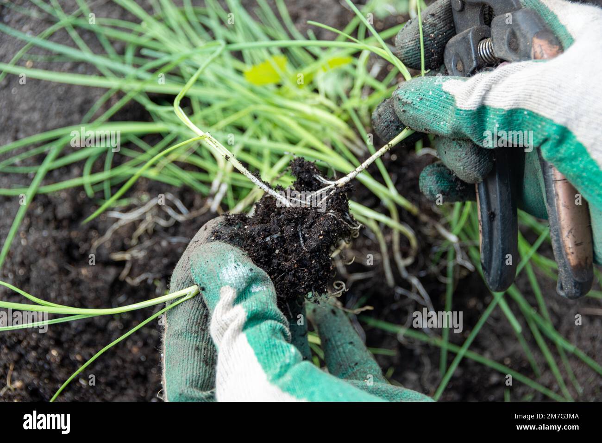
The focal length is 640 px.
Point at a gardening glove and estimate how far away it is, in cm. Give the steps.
Pixel: (259, 340)
Opposite edges: (172, 289), (429, 400)
Size in pixels = √((429 - 172)² + (400 - 289)²) = 280 px
Real size ≈ 11.5 cm
Depth = focal length × real size / size in pixels = 640 × 11.5 / 280 = 26.3 cm
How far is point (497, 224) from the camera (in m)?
0.287
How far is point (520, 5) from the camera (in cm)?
26.1
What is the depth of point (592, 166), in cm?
24.3
